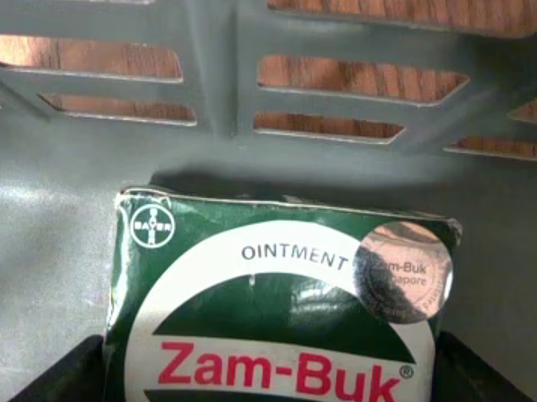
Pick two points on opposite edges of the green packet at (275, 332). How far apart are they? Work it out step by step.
True size ≈ 5.5 cm
Edge pixels: (108, 320), (434, 345)
Size in pixels = sqrt((434 - 108)^2 + (345 - 320)^2) = 327 px
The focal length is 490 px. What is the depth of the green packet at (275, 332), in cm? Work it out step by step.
Distance from the camera = focal length * true size / size in pixels = 490 * 5.5 / 327 = 8.2 cm
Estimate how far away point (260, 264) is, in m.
0.08
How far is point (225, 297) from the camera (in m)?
0.08
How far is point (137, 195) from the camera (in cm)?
8.4
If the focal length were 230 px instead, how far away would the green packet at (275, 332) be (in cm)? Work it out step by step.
Distance from the camera = focal length * true size / size in pixels = 230 * 5.5 / 327 = 3.9 cm
